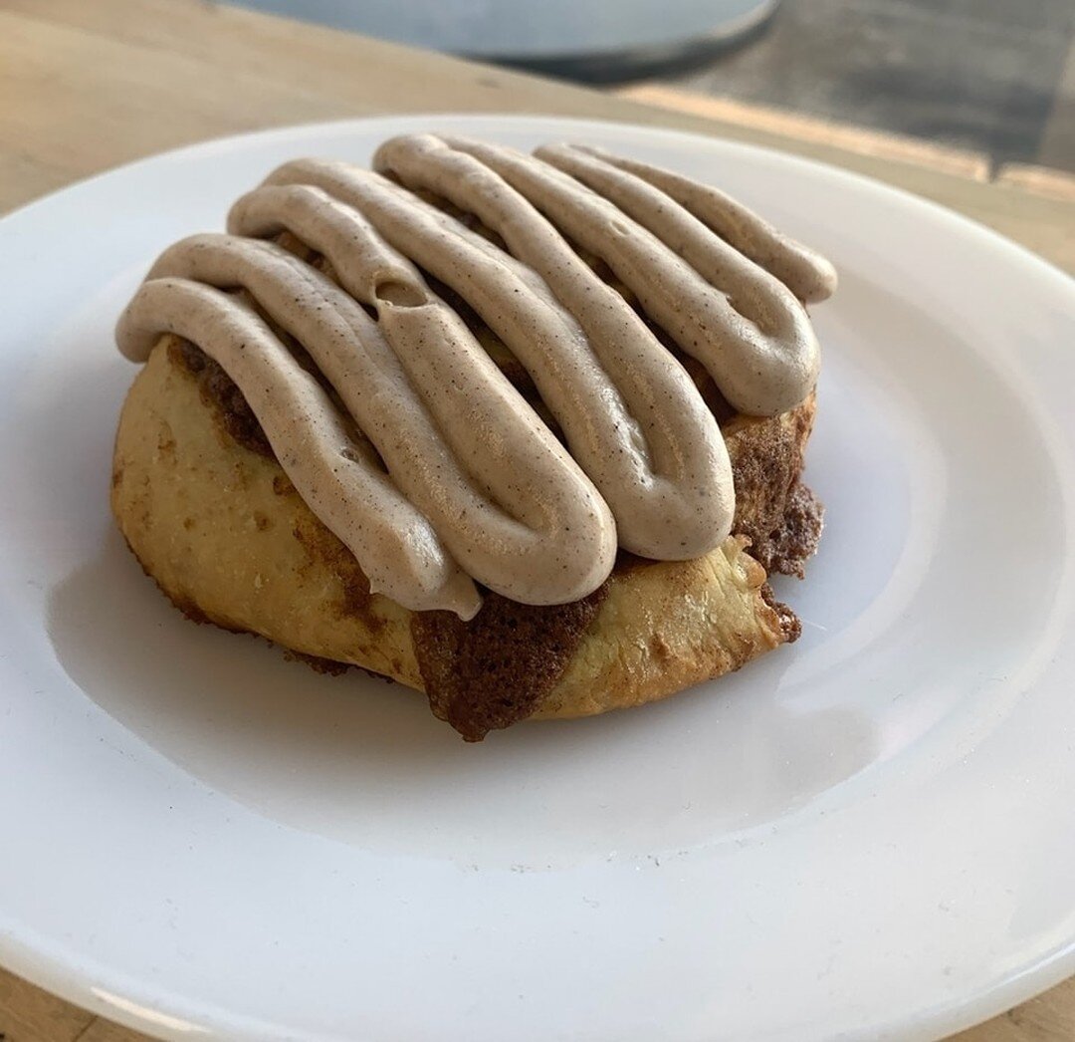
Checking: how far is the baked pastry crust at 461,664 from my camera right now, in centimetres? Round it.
~29 cm
